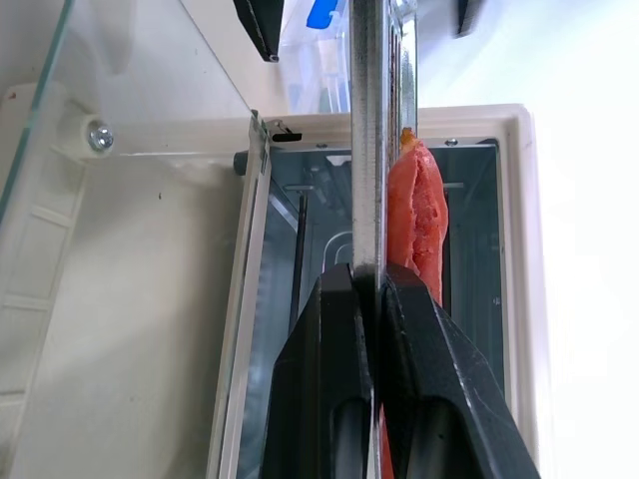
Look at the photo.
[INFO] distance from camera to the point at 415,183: 10.0 cm
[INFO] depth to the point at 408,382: 5.9 cm
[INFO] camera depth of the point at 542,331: 20.7 cm
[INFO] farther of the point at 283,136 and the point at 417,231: The point at 283,136
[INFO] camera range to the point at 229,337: 22.1 cm
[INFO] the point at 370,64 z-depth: 7.3 cm
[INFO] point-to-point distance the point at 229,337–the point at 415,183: 15.8 cm
